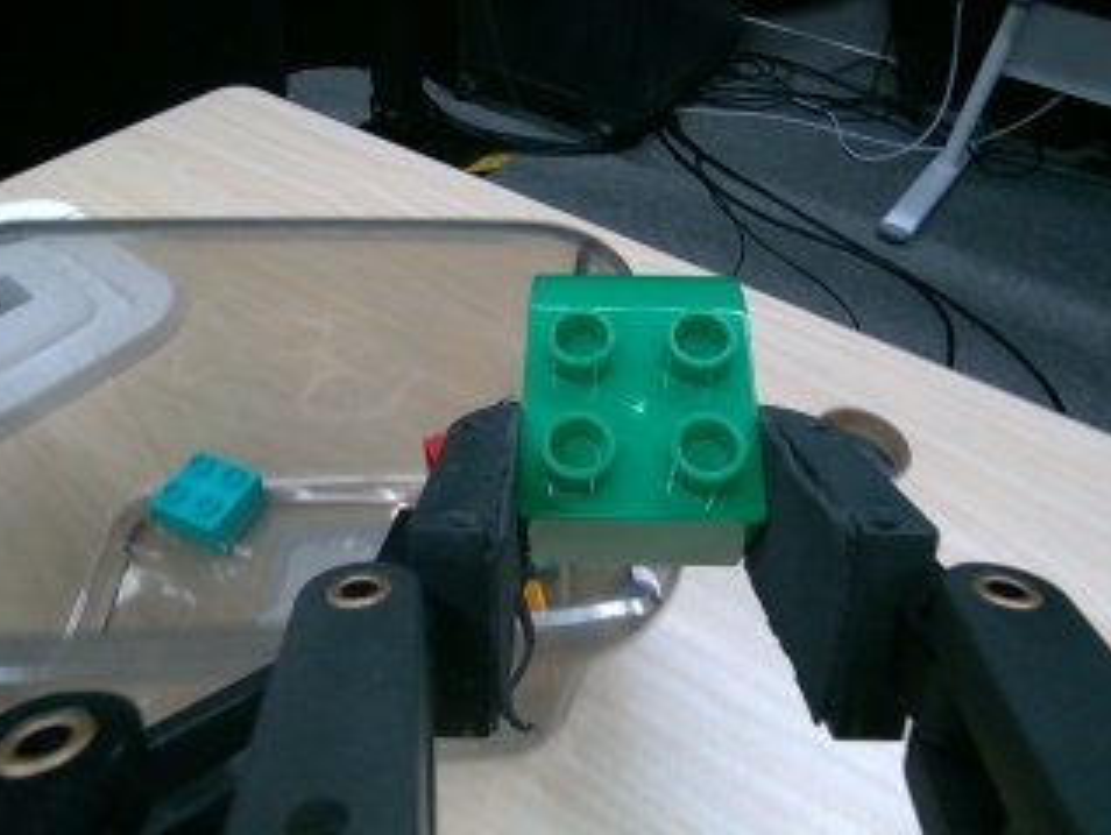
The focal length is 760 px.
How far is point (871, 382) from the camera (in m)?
0.421
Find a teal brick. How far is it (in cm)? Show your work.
Position in the image: (207, 501)
Edge pixels: (170, 480), (254, 523)
Apparent size = sqrt((254 - 170)**2 + (523 - 480)**2) = 94 px
Physical size ~ 3.8 cm
Distance from the camera = focal length * physical size / apparent size = 760 * 3.8 / 94 = 30.7 cm
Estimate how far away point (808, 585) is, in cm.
8.0
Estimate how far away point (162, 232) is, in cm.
26.6
